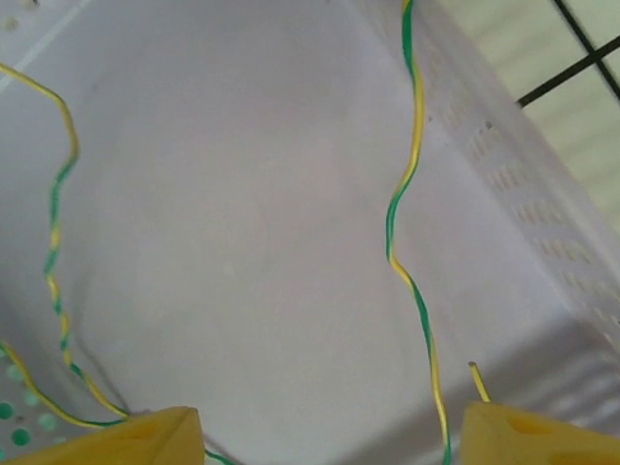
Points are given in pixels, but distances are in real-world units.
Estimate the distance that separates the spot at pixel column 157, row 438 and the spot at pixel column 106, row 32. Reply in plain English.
distance from the spot at pixel column 157, row 438 to the spot at pixel column 106, row 32 is roughly 229 mm

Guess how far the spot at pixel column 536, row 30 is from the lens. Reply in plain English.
The photo places the spot at pixel column 536, row 30 at a depth of 206 mm.

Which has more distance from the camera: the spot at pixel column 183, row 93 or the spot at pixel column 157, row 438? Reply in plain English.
Ranking the spot at pixel column 157, row 438 and the spot at pixel column 183, row 93 by depth, the farther comes out as the spot at pixel column 183, row 93.

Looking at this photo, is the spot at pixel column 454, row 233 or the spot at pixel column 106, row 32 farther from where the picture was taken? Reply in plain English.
For the spot at pixel column 454, row 233 versus the spot at pixel column 106, row 32, the deeper object is the spot at pixel column 106, row 32.

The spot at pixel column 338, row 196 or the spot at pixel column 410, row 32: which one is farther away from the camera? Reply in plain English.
Depth comparison of the spot at pixel column 338, row 196 and the spot at pixel column 410, row 32: the farther is the spot at pixel column 338, row 196.

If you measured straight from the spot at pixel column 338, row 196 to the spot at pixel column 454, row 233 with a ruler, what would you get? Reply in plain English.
The spot at pixel column 338, row 196 and the spot at pixel column 454, row 233 sit about 53 mm from each other.

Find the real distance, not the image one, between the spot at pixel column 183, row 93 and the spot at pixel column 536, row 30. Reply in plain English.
The vector from the spot at pixel column 183, row 93 to the spot at pixel column 536, row 30 has a length of 158 mm.

